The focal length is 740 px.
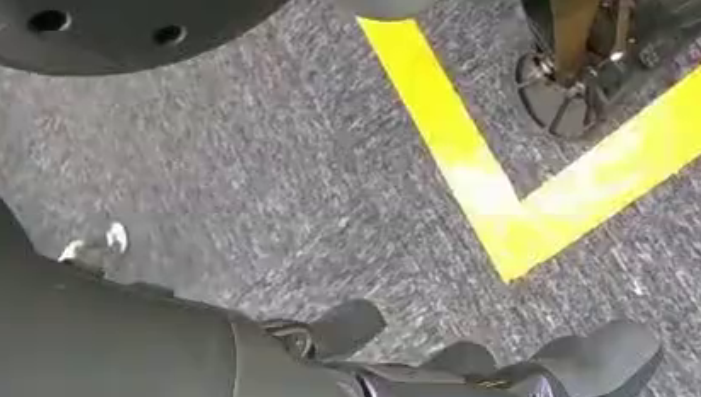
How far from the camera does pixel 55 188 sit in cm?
122.9

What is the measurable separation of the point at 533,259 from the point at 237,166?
0.424 metres

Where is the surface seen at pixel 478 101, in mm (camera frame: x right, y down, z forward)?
(127, -95, 711)

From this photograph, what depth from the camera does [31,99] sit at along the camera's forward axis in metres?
1.279

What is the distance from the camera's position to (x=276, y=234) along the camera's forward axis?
90.5cm

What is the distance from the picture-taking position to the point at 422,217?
0.761 metres

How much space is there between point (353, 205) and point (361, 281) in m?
0.084

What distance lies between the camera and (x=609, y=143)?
619 mm

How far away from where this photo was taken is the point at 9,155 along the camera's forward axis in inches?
52.20

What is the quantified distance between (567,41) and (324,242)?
1.404 feet

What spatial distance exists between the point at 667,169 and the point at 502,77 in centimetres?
18.5

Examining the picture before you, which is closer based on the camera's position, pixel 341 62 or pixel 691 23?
pixel 691 23

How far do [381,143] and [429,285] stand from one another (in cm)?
16.0

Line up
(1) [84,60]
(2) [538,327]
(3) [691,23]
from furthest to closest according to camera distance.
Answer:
1. (2) [538,327]
2. (3) [691,23]
3. (1) [84,60]

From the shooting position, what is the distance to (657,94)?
0.587m

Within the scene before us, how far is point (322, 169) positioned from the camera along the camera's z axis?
852mm

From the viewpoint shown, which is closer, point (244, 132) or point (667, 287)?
point (667, 287)

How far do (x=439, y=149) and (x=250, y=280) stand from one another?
32.3 centimetres

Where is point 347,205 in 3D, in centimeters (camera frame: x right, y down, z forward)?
(0.0, 0.7, 83.0)

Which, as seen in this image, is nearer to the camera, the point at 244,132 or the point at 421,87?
the point at 421,87

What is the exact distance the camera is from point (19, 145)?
51.34 inches

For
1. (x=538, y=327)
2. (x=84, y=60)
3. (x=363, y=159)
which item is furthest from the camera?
(x=363, y=159)

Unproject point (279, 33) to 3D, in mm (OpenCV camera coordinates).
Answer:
(-81, -198, 894)
